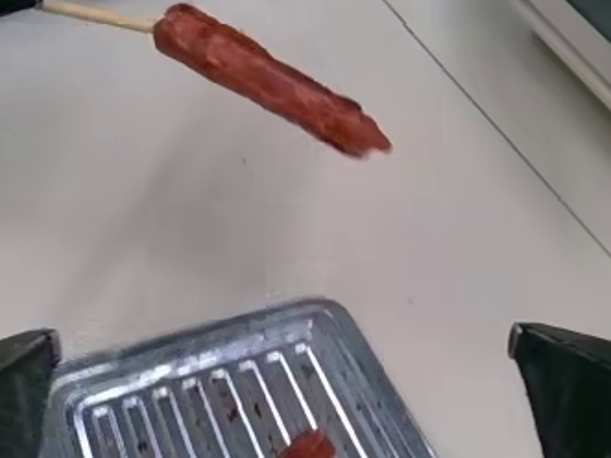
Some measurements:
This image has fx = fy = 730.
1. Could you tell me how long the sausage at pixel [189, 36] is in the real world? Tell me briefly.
Somewhere around 8.8 cm.
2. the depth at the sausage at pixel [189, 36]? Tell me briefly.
About 24.4 cm from the camera.
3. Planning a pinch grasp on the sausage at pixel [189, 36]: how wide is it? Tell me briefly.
Around 1.5 cm across.
